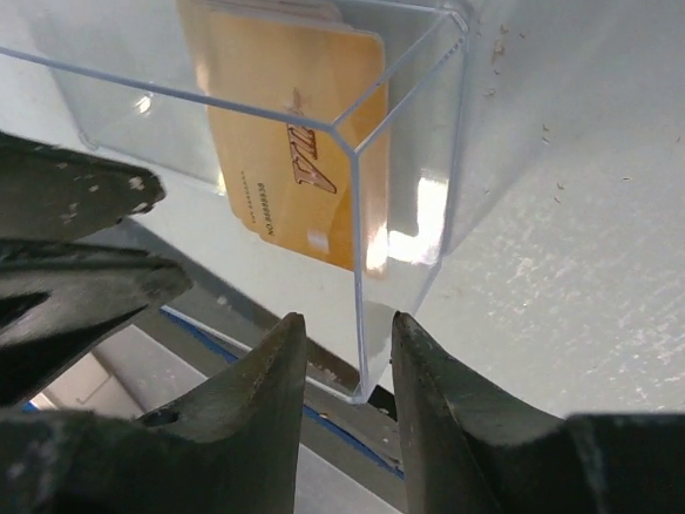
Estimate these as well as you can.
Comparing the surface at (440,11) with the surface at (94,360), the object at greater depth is the surface at (94,360).
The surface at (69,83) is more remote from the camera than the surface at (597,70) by 12 centimeters.
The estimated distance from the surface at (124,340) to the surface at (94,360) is 10 centimeters.
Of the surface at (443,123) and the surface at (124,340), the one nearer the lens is the surface at (443,123).
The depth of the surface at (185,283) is 14 centimeters.
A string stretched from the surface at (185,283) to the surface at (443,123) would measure 9 centimeters.
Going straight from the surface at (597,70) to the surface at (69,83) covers 22 centimeters.
